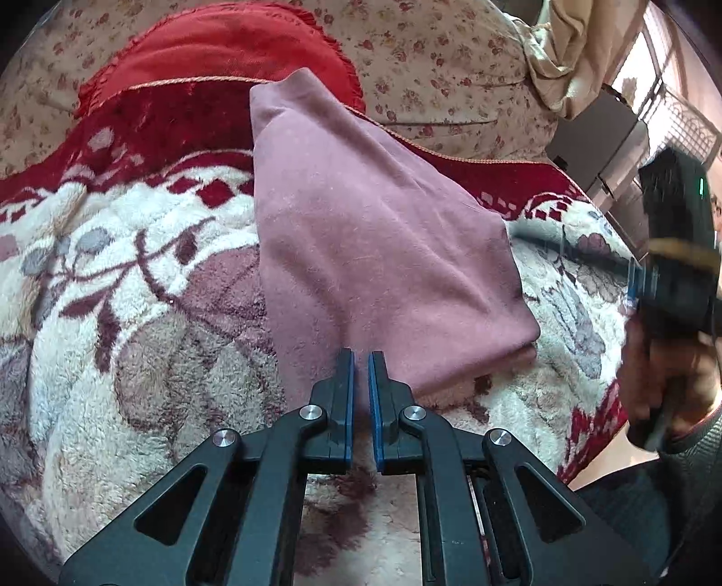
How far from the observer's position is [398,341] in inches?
5.42

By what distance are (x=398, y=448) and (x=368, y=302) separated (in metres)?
0.078

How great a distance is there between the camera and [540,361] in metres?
0.194

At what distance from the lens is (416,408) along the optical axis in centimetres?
8.2

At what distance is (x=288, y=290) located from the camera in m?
0.125

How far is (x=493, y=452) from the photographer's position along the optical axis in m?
0.061

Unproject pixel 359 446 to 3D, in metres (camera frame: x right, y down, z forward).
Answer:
(0.001, 0.066, 0.111)

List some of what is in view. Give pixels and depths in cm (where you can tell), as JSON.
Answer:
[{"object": "fleecy patterned blanket", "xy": [135, 280], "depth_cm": 11.0}, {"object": "red cushion", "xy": [216, 49]}]

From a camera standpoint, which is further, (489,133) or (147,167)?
(489,133)

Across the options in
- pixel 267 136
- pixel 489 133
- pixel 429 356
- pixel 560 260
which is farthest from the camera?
pixel 489 133

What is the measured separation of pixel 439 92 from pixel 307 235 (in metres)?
0.510

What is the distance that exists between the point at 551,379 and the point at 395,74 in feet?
1.695

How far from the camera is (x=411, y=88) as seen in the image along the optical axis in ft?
1.307

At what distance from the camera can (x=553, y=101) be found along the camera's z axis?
49.5 centimetres

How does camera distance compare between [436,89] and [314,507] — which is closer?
[314,507]

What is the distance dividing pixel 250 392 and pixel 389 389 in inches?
2.20

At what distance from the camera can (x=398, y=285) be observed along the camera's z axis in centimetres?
14.6

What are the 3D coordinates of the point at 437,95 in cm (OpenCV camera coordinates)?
(15.5, -39.3, 42.5)
